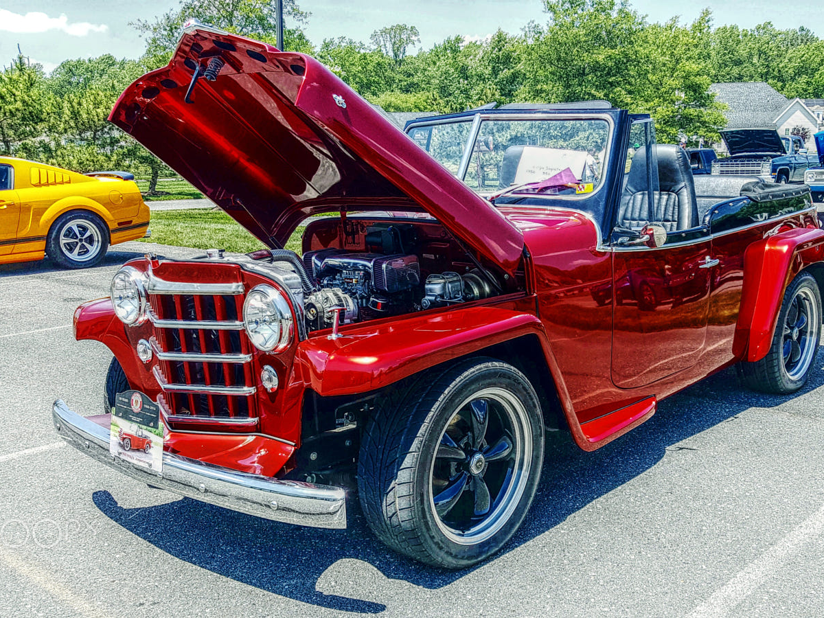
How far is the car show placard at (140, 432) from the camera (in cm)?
283.8
